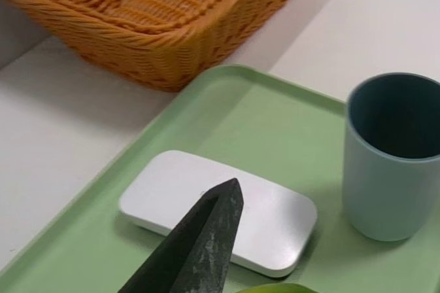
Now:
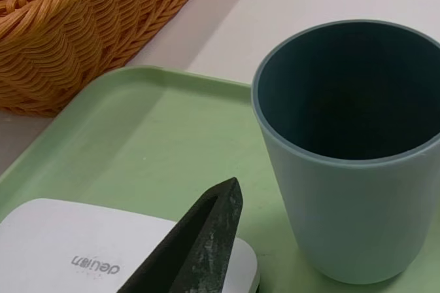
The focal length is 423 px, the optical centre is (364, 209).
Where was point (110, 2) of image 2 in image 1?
[229, 18]
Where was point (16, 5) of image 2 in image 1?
[186, 22]
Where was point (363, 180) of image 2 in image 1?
[400, 170]
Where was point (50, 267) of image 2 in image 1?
[186, 196]
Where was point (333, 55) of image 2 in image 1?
[389, 92]
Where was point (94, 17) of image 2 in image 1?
[218, 28]
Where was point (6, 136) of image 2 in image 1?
[137, 101]
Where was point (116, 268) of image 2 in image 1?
hidden
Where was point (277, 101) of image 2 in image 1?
[353, 116]
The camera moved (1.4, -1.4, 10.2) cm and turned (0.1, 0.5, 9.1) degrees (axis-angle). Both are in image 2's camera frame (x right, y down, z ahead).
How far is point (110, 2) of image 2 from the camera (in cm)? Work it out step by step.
Match in image 1: (229, 18)
Lens distortion: small
With the camera's turn undone = (229, 18) rotated by (-0.1, -0.5, -9.1) degrees = (196, 42)
Parallax in x = 196 - 110 = 86 px
Pixels from centre = 196 - 364 = -168 px
Depth = (focal length * move right - pixels from centre * move ahead) / parallax = (423 * 1.4 - (-168) * 10.2) / 86 = (592.2 - (-1713.6)) / 86 = 2305.8 / 86 = 26.8 cm
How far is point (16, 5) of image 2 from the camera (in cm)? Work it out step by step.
Match in image 1: (186, 22)
Lens distortion: too large to triangulate
Depth by eye: about 19.8 cm
